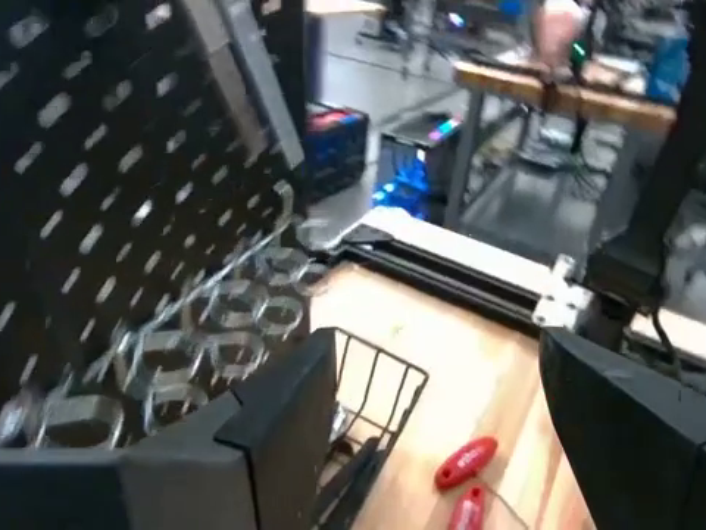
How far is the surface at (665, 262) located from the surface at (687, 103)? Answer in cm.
16.2cm

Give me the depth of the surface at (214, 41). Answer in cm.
18.5cm

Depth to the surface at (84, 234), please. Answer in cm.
19.7cm

